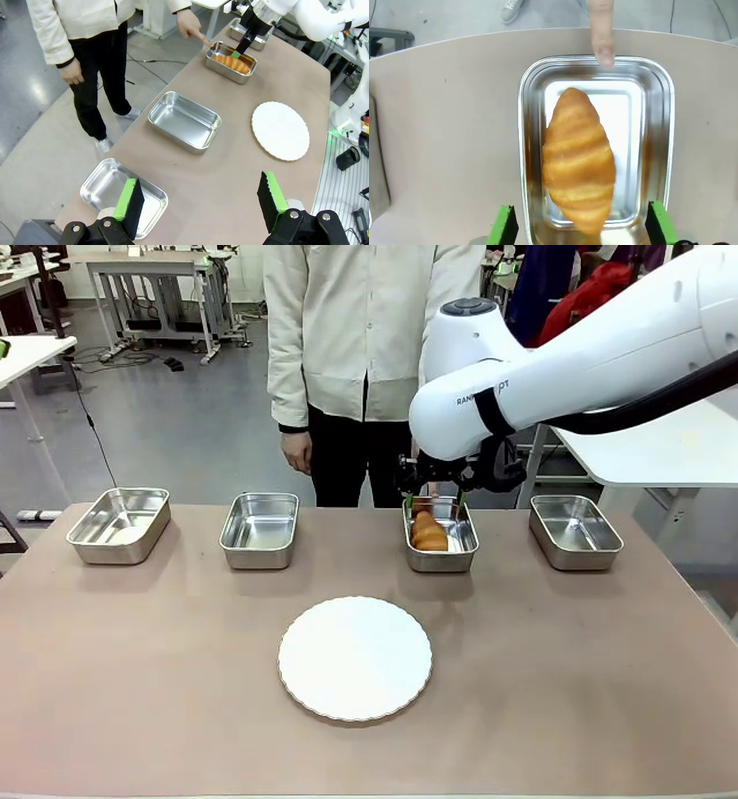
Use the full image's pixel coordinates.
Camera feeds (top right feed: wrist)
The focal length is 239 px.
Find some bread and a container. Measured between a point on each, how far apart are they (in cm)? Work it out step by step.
Bread: at (578, 162), depth: about 19.8 cm
Container: at (658, 146), depth: about 21.1 cm
Difference in the image plane: about 7.6 cm
Depth difference = 21.1 - 19.8 = 1.3 cm
Straight-line distance = sqrt(difference in the image plane^2 + depth difference^2) = sqrt(7.6^2 + 1.3^2) = 7.7 cm
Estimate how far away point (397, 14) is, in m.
1.047
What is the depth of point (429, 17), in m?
1.058
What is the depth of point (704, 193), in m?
0.258
